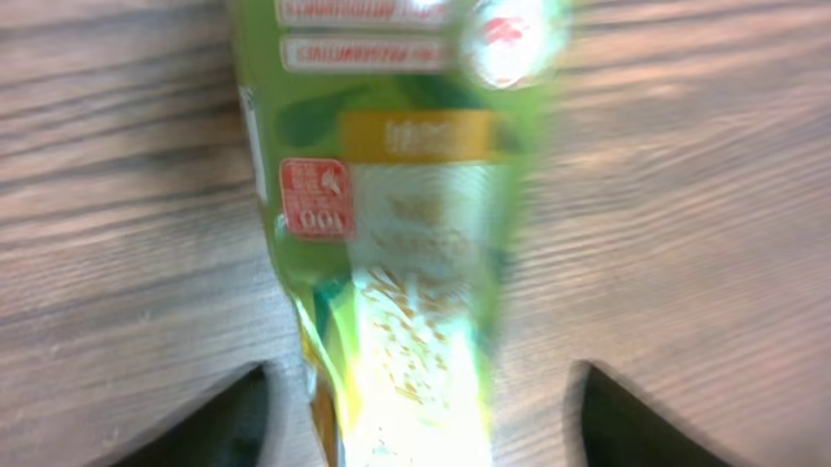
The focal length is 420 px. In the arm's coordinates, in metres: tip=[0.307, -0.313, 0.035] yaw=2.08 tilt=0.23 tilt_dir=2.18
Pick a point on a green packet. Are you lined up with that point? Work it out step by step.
Green packet: pixel (416, 299)
Where the gripper would land: (413, 383)
Gap right in the image ≈ 0.001 m
Gap up in the image ≈ 0.024 m
Image right, in the arm's axes = (cos(yaw), sin(yaw)) = (cos(2.08), sin(2.08)) = (-0.487, 0.873)
Image up, in the arm's axes = (-sin(yaw), cos(yaw)) = (-0.873, -0.487)
Move = gap right × image right + gap up × image up = 0.001 × (-0.487, 0.873) + 0.024 × (-0.873, -0.487) = (-0.021, -0.011) m
New position = tip + move = (0.307, -0.313) + (-0.021, -0.011) = (0.286, -0.324) m
Length of the move = √((-0.021)² + (-0.011)²) = 0.024 m
Lined up (within 0.02 m)? 0.024 ≥ 0.02, so no
